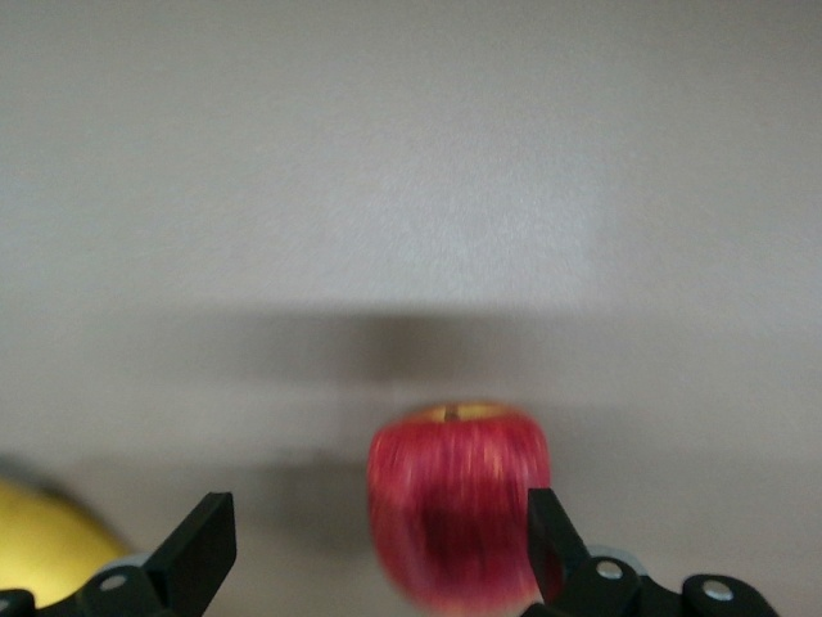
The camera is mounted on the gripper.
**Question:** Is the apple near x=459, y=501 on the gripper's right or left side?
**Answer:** It's right for the apple near x=459, y=501.

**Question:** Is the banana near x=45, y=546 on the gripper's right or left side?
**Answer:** It's left for the banana near x=45, y=546.

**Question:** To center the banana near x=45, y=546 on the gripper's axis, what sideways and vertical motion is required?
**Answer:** You'd move 5.1 in to the left and 1.1 in down.

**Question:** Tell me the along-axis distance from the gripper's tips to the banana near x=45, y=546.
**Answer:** I'd say 0.9 in.

